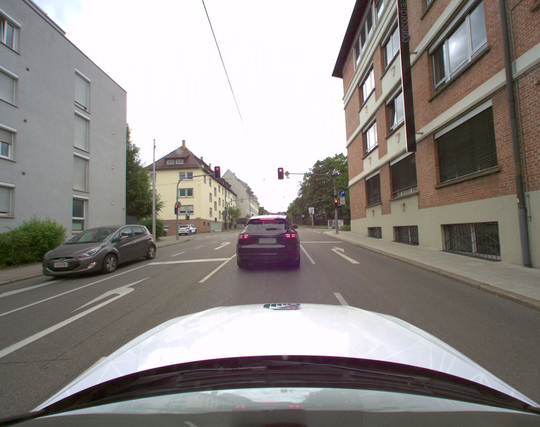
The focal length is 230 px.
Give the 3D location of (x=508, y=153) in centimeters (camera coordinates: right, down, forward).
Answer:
(672, -165, 616)

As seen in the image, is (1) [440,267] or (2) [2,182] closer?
(1) [440,267]

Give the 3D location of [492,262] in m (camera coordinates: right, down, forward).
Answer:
(6.34, 1.39, 6.20)

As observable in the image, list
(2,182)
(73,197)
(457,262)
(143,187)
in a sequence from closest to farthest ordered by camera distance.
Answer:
(457,262) → (2,182) → (73,197) → (143,187)

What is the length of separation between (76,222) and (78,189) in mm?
2111

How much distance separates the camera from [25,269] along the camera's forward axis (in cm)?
873

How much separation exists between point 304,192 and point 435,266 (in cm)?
4620

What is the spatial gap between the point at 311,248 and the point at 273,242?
18.0 ft

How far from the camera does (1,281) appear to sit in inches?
280

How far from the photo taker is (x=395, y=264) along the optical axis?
7236mm

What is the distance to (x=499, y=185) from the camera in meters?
6.44

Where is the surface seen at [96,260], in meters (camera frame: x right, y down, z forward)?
(-5.64, 1.53, 7.62)

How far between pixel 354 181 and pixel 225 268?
15319 millimetres

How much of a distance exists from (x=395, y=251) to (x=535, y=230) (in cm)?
414

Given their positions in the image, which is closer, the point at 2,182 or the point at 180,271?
the point at 180,271

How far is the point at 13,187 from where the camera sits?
38.4ft

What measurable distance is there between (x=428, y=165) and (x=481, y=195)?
296 cm

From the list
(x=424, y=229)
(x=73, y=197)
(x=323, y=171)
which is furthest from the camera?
(x=323, y=171)

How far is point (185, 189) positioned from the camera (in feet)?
130

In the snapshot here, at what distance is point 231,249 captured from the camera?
11.9 meters

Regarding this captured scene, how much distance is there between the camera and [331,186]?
4294cm

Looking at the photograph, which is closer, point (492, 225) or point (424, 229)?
point (492, 225)

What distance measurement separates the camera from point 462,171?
8111 mm
